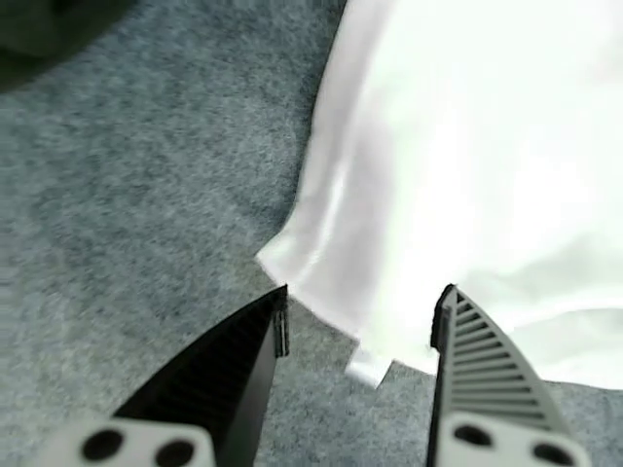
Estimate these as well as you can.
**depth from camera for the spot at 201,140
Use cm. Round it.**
Roughly 16 cm.

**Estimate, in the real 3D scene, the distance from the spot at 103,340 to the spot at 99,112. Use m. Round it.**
Roughly 0.10 m.

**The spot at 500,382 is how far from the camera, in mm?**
Depth: 88 mm.

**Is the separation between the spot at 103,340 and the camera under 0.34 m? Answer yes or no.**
yes

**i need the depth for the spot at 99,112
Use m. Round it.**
Roughly 0.16 m.

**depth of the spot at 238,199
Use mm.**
Depth: 170 mm.

